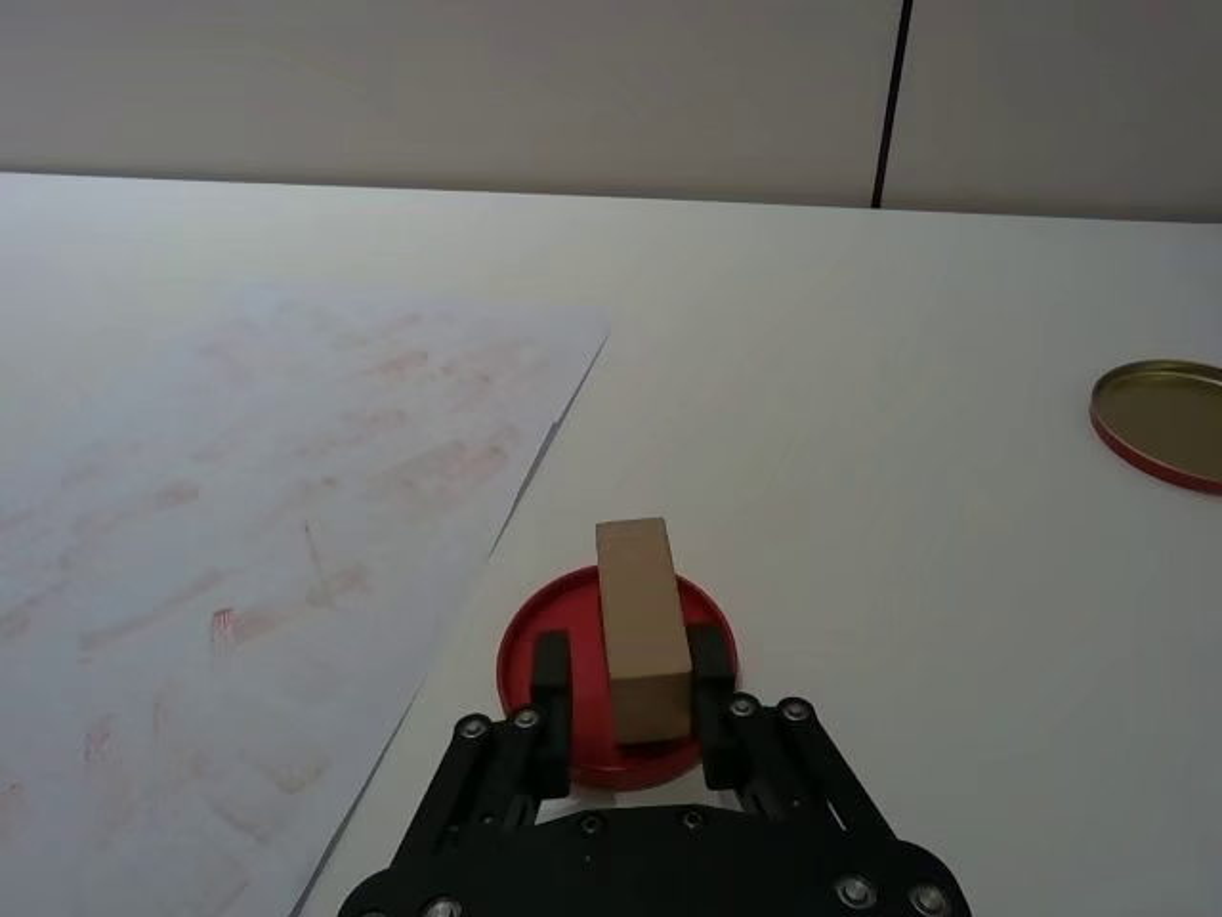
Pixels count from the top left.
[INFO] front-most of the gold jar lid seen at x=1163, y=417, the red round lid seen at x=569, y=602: red round lid
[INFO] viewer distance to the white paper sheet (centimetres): 24.6
